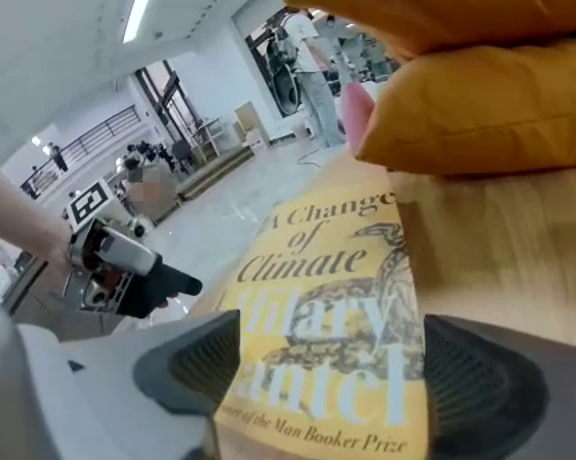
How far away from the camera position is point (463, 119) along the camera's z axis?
99 mm

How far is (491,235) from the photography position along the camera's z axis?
0.10m

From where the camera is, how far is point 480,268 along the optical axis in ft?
0.30

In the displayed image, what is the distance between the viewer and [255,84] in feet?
10.03

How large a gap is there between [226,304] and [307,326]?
0.08m

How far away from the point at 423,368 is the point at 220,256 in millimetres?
1371

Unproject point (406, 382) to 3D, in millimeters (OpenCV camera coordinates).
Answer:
(51, 73, 71)

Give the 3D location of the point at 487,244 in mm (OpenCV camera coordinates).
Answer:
(139, 12, 99)

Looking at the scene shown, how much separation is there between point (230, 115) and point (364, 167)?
429.4cm

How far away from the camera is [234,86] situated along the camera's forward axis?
3.26 metres

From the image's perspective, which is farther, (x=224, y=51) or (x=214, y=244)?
(x=224, y=51)

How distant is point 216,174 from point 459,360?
377.0cm

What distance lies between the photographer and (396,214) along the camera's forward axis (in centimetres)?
15.0

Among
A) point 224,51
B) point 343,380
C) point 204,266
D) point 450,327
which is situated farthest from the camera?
point 224,51

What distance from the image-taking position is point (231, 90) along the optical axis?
3.34 meters

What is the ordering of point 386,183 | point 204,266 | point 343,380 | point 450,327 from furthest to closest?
point 204,266 > point 386,183 > point 343,380 > point 450,327

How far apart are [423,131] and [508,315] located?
0.460 feet

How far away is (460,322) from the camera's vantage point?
0.06 m

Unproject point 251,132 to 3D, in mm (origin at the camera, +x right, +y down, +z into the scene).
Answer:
(-725, -1772, 3550)

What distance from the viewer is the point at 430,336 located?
0.06 meters

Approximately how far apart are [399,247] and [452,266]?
0.04 metres

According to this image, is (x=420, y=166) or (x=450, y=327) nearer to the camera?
(x=450, y=327)

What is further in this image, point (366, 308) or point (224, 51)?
point (224, 51)
